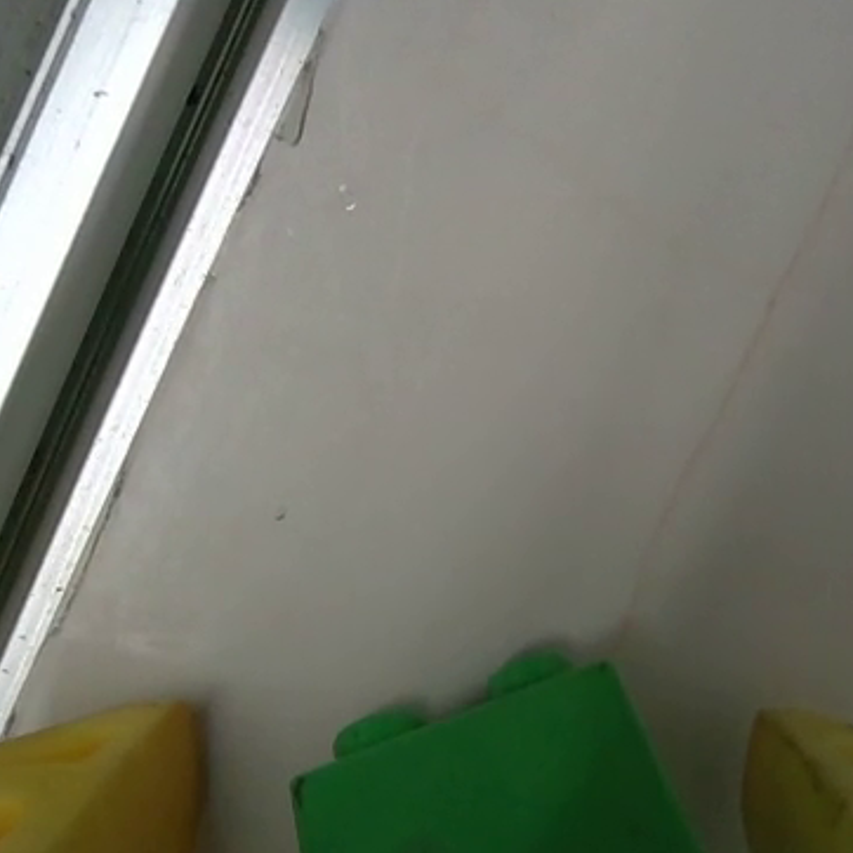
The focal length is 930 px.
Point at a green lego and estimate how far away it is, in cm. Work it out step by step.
Pixel: (498, 849)
Endpoints: (298, 821), (686, 821)
Apparent size = 686 - 298 = 388 px
Real size ≈ 3.3 cm
Depth = focal length × real size / apparent size = 930 × 3.3 / 388 = 7.9 cm
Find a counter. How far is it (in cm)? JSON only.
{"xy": [611, 258], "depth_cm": 9.5}
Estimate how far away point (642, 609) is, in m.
0.096
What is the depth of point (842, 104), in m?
0.096
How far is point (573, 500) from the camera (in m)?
0.096
